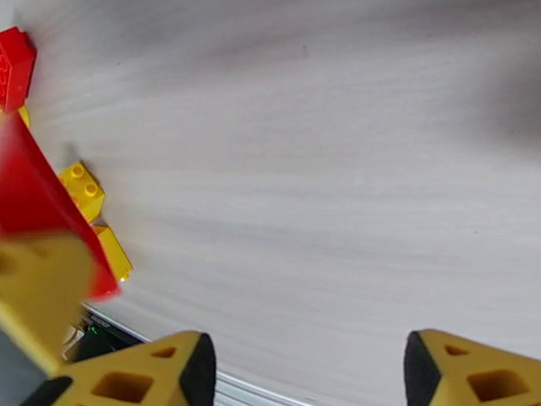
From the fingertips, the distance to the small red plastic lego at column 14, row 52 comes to 26.7 cm.
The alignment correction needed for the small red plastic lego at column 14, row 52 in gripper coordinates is 20.3 cm left and 3.5 cm up.
